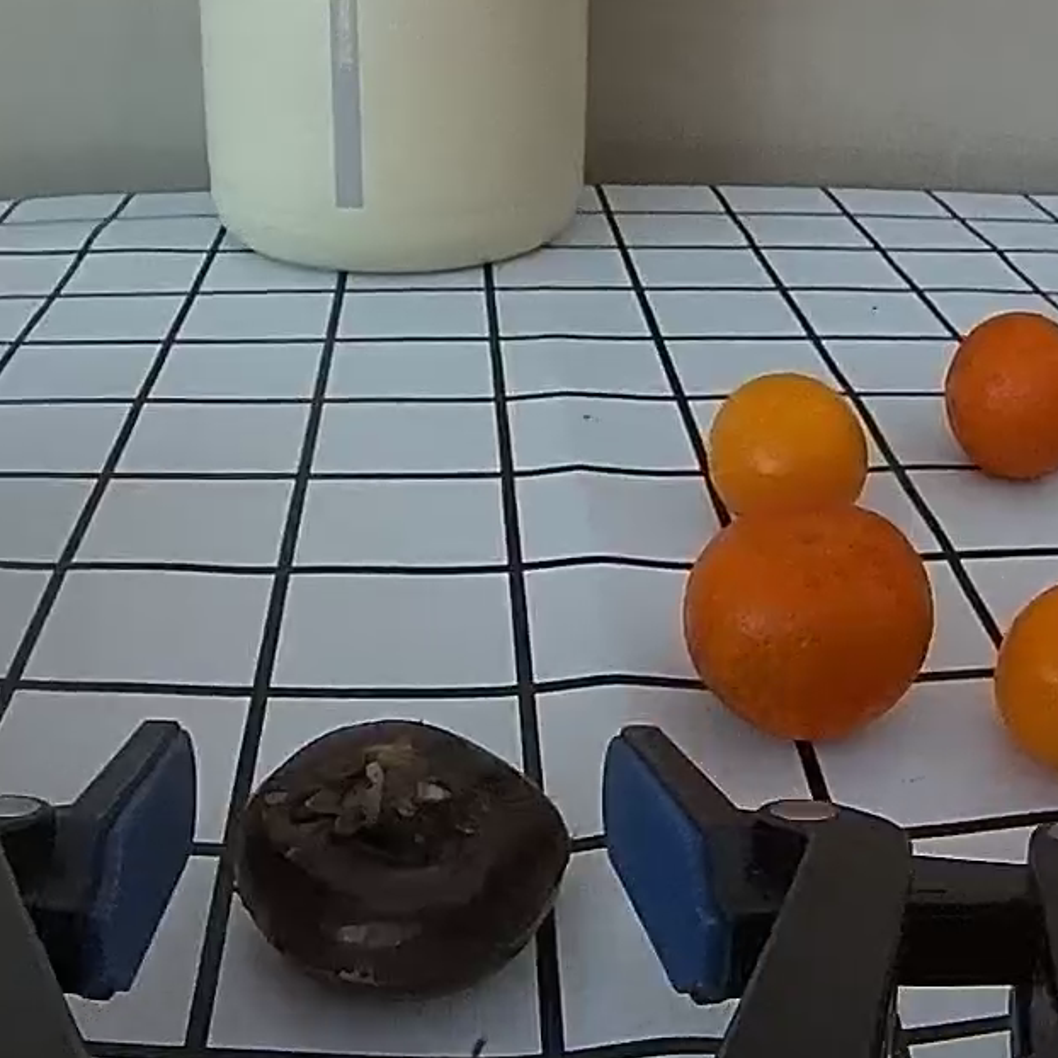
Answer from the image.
Would the dark wrinkled fruit make it through a 0.9 inches-wide passage? Write 1 for yes and 0 for no. 0
How far does the camera sit from the dark wrinkled fruit? Approximately 6.0 inches
